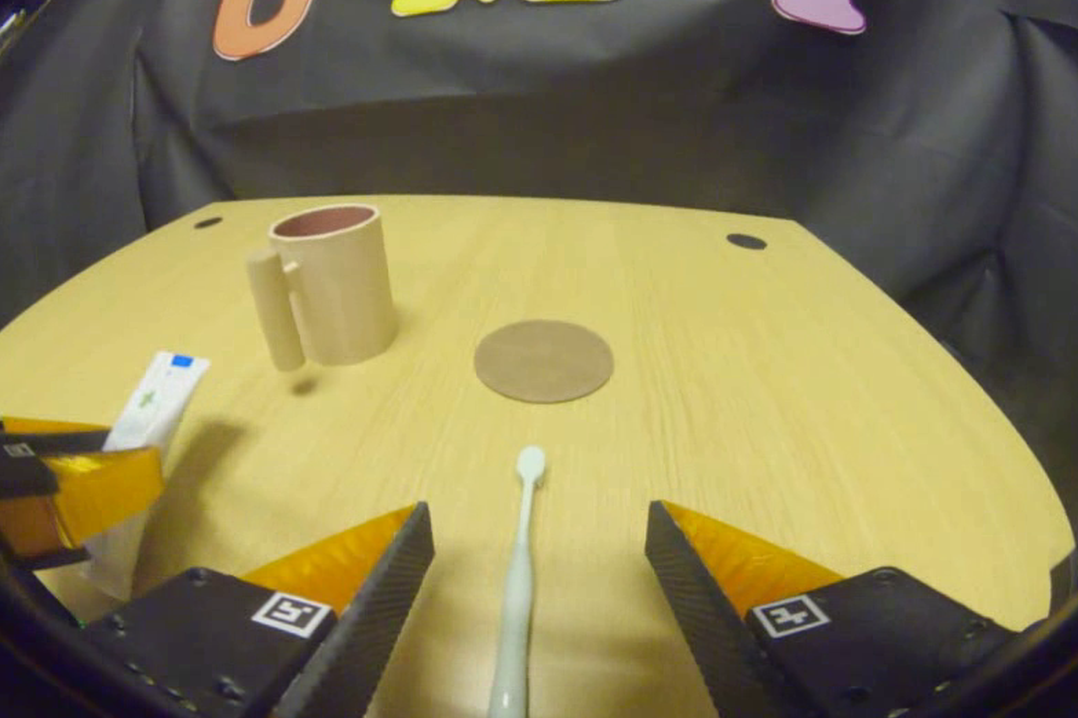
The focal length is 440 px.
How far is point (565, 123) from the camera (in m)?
0.622
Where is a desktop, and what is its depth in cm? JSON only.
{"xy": [832, 425], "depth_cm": 22.3}
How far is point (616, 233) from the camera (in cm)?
53.8
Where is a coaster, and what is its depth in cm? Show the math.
Position in the image: (545, 361)
Edge pixels: (474, 361), (613, 361)
Size in the image = 613 - 474 = 139 px
Physical size: about 9.1 cm
Distance = focal length * physical size / size in the image = 440 * 9.1 / 139 = 28.8 cm
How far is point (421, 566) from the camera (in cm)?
12.1
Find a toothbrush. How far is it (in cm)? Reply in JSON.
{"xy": [515, 618], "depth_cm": 12.3}
